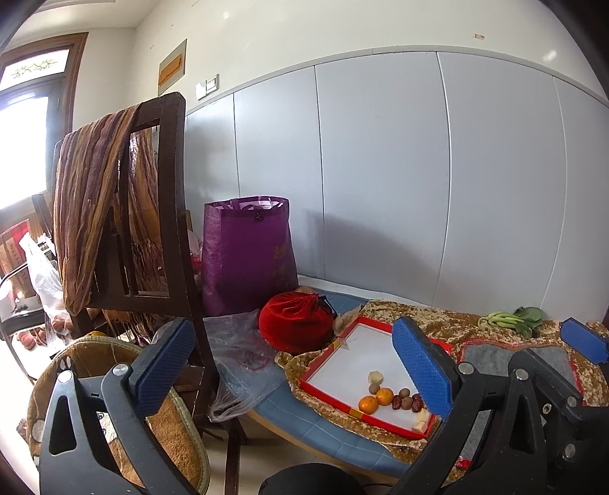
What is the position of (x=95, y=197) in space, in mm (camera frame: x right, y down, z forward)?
(-361, -95, 308)

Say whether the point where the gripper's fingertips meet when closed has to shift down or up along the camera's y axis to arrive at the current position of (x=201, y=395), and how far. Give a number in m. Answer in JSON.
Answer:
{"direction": "down", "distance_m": 0.211}

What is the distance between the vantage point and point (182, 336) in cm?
9.5

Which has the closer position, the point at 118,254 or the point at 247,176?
the point at 118,254

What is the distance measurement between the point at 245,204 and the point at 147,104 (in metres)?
0.501

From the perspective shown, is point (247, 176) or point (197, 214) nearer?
point (247, 176)

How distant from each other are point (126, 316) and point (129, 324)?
0.032m

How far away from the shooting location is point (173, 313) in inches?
13.85

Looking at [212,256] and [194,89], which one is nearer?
[212,256]

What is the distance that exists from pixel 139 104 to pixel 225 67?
29.43 inches

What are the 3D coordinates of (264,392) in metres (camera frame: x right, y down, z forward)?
(-0.055, 0.278, 0.392)

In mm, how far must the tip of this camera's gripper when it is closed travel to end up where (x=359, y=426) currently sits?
327

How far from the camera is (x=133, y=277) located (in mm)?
352

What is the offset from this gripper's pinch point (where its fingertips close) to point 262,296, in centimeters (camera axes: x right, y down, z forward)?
(-7.9, 8.6, 45.8)

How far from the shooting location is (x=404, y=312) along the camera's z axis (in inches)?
23.63

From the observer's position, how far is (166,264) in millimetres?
339

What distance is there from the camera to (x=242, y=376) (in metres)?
0.429

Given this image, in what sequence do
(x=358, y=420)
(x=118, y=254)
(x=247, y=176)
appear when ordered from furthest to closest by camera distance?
(x=247, y=176) → (x=118, y=254) → (x=358, y=420)

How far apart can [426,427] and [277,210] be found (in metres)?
0.541

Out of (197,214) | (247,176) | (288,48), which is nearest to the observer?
(288,48)

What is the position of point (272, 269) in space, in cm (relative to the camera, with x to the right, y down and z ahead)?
(-5.0, 4.9, 57.9)

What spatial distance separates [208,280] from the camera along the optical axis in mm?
560

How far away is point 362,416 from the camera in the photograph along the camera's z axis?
1.025ft

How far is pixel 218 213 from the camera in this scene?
0.502 m

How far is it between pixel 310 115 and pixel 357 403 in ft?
2.565

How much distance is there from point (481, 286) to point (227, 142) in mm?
1083

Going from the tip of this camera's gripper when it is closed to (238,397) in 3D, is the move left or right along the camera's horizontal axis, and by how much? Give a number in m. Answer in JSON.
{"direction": "left", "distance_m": 0.103}
